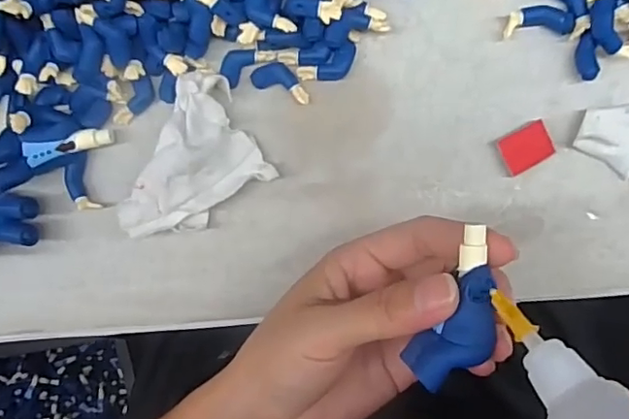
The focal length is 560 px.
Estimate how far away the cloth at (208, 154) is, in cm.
26.1
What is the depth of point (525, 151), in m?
0.254
